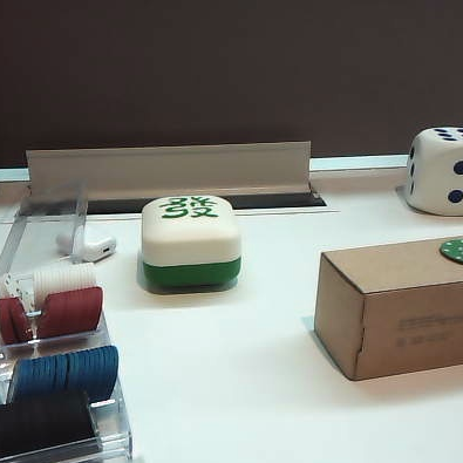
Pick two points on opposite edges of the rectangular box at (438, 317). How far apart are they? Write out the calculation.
Actual span ≈ 8.9 cm
Opposite edges: (429, 240), (444, 366)
Span in the image = sqrt((444 - 429)^2 + (366 - 240)^2) = 127 px
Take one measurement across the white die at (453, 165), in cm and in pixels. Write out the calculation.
Actual span ≈ 10.2 cm
Opposite edges: (447, 214), (459, 127)
Span in the image = sqrt((459 - 447)^2 + (214 - 127)^2) = 88 px
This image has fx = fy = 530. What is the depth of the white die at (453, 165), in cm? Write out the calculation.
Depth = focal length * actual span / span in the image = 530 * 10.2 / 88 = 61.4 cm
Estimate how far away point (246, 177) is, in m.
0.70
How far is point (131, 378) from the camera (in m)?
0.37
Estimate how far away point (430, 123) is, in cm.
71.9
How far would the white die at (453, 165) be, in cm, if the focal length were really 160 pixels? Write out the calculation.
Depth = focal length * actual span / span in the image = 160 * 10.2 / 88 = 18.5 cm
